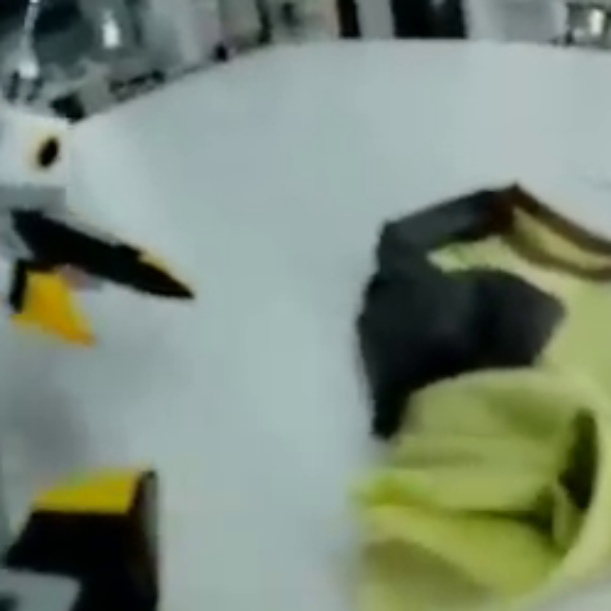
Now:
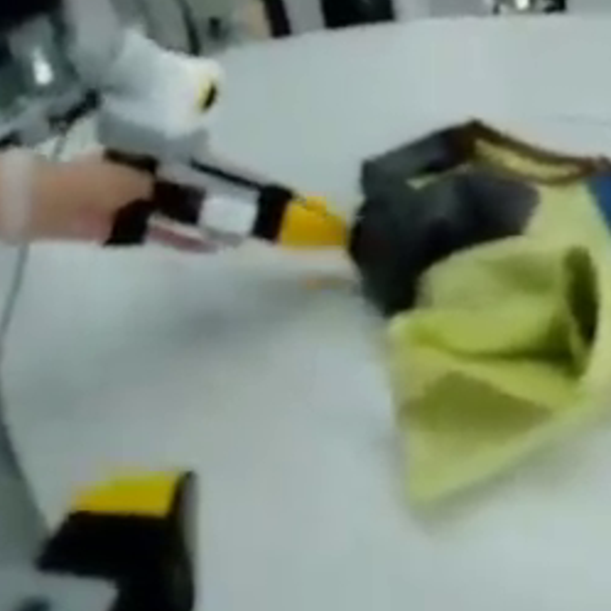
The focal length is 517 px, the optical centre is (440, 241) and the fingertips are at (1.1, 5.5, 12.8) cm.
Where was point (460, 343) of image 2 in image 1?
[435, 498]
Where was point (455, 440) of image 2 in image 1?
[416, 587]
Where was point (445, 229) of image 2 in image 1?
[448, 347]
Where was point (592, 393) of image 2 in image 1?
[572, 575]
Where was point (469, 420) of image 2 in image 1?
[436, 579]
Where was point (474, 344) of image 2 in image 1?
[451, 501]
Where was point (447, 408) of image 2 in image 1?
[414, 554]
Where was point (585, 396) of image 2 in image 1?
[563, 577]
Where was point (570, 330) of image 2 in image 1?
[559, 504]
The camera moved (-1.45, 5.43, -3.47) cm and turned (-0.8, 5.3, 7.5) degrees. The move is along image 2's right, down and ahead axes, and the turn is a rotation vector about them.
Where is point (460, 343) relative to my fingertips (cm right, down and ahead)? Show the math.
Same point in image 1: (435, 498)
Lens distortion: too large to triangulate
Estimated depth ≈ 22.8 cm
Right of the camera = (x − centre x) × depth ÷ focal length = (460 − 440) × 22.8 ÷ 517 = 0.9 cm
Down from the camera = (y − centre y) × depth ÷ focal length = (343 − 241) × 22.8 ÷ 517 = 4.5 cm
Offset = (right, down, depth) − fingertips = (0.9, 4.5, 22.8) − (1.1, 5.5, 12.8) = (-0.2, -1.0, 10.0) cm
If I closed now, would that point be between the fingertips? no
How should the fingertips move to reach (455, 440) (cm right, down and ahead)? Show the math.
Same point in image 1: (416, 587)
Lens distortion: too large to triangulate
Estimated depth ≈ 21.5 cm
Right of the camera ≈ 0.7 cm
Down from the camera ≈ 8.7 cm
Offset = (right, down, depth) − fingertips = (0.7, 8.7, 21.5) − (1.1, 5.5, 12.8) = (-0.4, 3.2, 8.7) cm
If I closed now, would that point be between the fingertips? no
